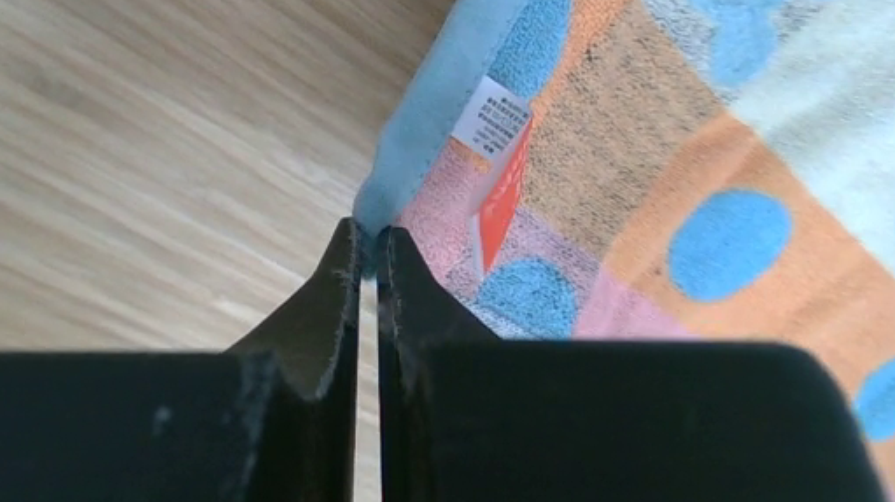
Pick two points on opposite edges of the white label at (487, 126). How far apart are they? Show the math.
Real size ≈ 1.9 cm
Edge pixels: (473, 148), (511, 91)
Apparent size = √((511 − 473)² + (148 − 91)²) = 69 px
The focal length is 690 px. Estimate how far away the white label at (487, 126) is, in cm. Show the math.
Depth = focal length × real size ÷ apparent size = 690 × 1.9 ÷ 69 = 19.0 cm
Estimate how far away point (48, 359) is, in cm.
3.4
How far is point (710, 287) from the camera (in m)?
0.243
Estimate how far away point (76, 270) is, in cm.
19.2
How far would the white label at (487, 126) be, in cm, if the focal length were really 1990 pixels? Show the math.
Depth = focal length × real size ÷ apparent size = 1990 × 1.9 ÷ 69 = 54.8 cm
